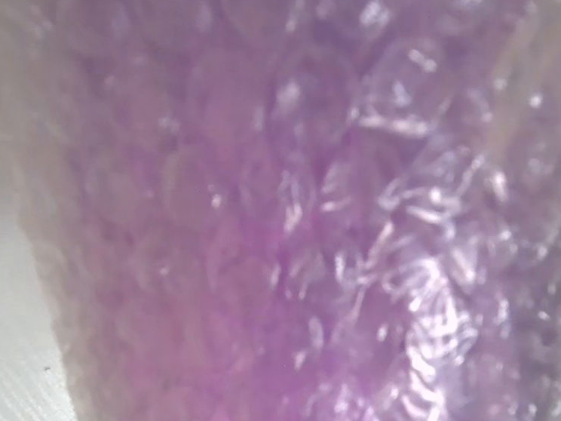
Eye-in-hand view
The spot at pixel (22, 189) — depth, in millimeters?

149mm

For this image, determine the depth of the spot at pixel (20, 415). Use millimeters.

166mm

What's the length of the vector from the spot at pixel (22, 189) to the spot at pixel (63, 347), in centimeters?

4.9cm

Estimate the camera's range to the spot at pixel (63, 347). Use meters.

0.163m

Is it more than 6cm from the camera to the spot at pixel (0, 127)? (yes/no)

Yes

